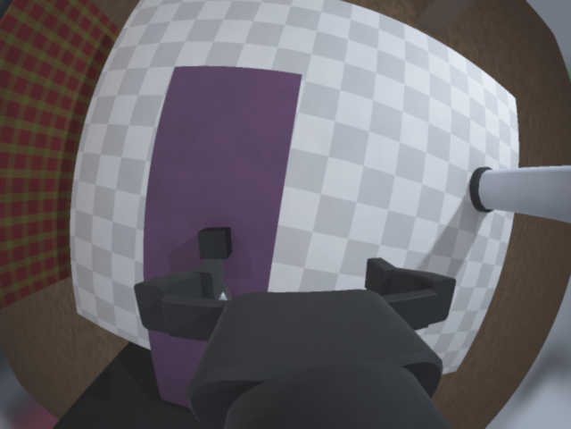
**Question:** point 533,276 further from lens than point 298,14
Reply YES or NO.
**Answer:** YES.

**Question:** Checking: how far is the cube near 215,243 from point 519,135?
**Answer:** About 2223mm.

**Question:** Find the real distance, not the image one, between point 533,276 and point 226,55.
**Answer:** About 2768mm.

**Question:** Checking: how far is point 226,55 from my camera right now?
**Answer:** About 293mm.

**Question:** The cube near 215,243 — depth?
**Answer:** About 282mm.

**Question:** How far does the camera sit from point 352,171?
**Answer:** About 317mm.

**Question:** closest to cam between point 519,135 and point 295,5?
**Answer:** Point 295,5.

